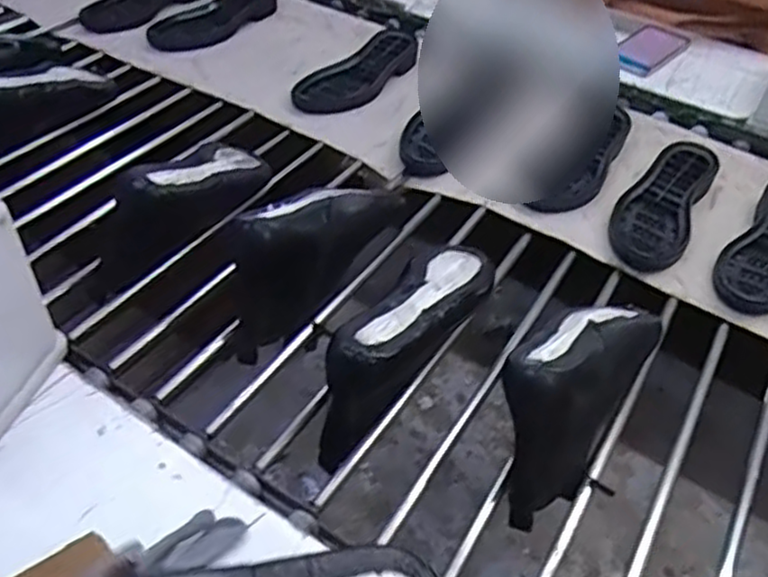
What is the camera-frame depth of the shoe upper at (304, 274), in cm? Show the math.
Edge pixels: (391, 190), (240, 362)
True span parallel to the image plane ≈ 23.1 cm
Apparent span = √((391 − 240)² + (362 − 190)²) = 229 px
Focal length ≈ 720 px
Distance from the camera = focal length × true span ÷ apparent span = 720 × 23.1 ÷ 229 = 72.6 cm
